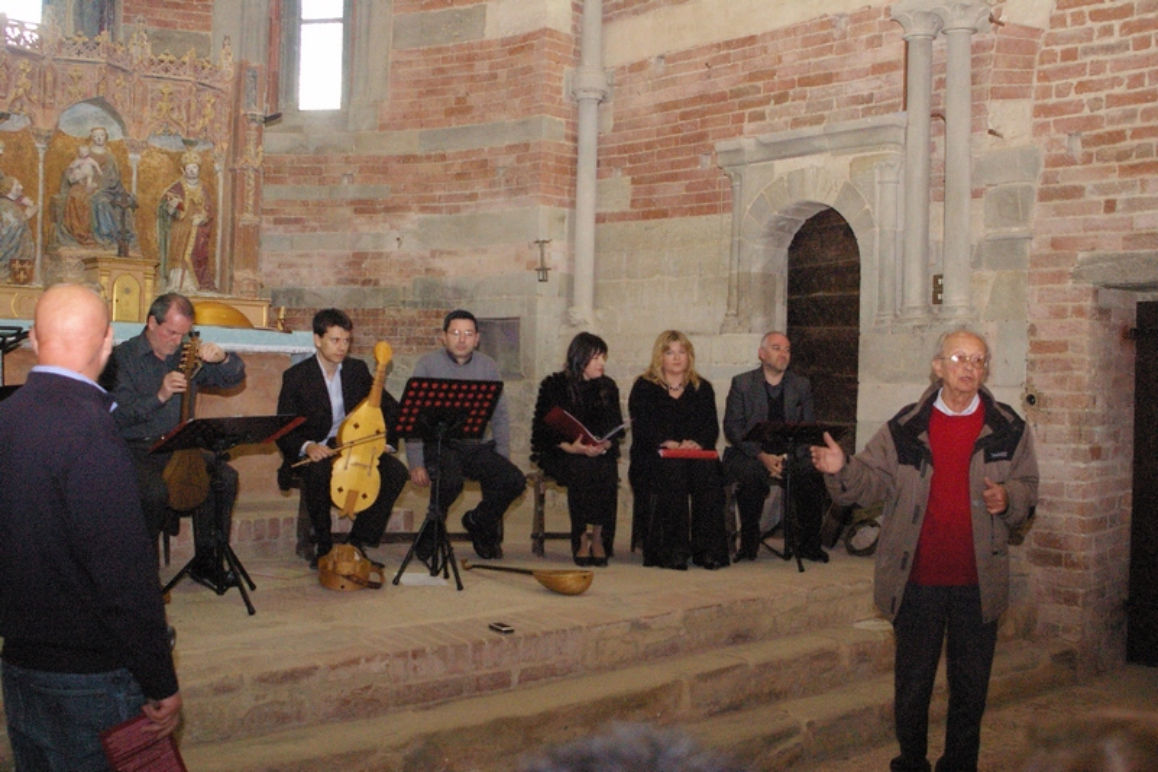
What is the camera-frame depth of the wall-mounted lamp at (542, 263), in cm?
1043.0
